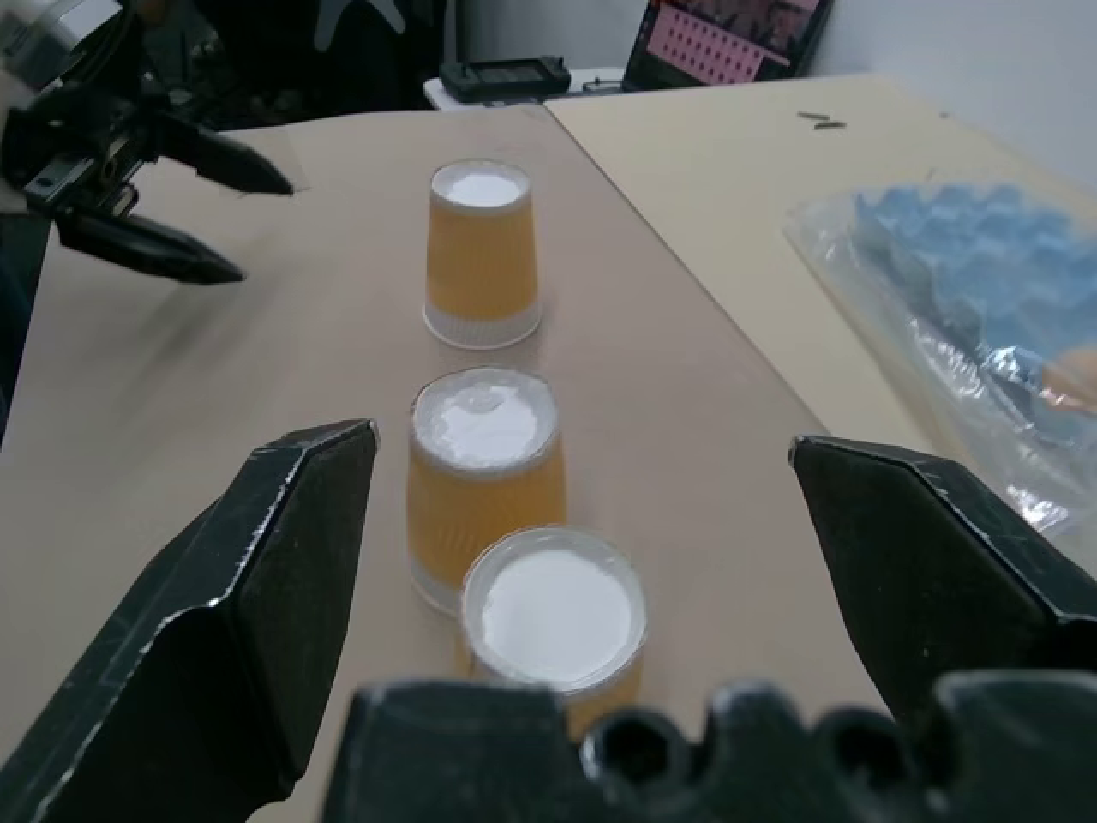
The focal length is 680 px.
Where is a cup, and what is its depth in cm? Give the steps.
Pixel: (482, 307)
Edge pixels: (482, 160), (482, 348)
Span in pixels = 348 − 160 = 188 px
Actual span ≈ 10.3 cm
Distance = focal length × actual span ÷ span in pixels = 680 × 10.3 ÷ 188 = 37.3 cm
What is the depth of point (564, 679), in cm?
17.6
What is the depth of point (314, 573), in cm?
7.3
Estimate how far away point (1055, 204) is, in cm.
56.7
